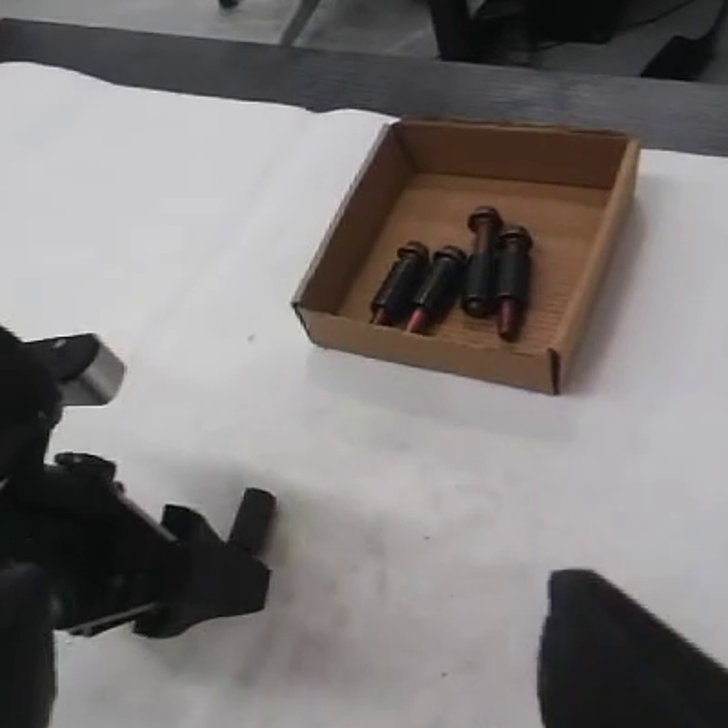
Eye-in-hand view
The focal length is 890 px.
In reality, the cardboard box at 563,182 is 16 cm wide.
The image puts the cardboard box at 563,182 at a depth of 55 cm.
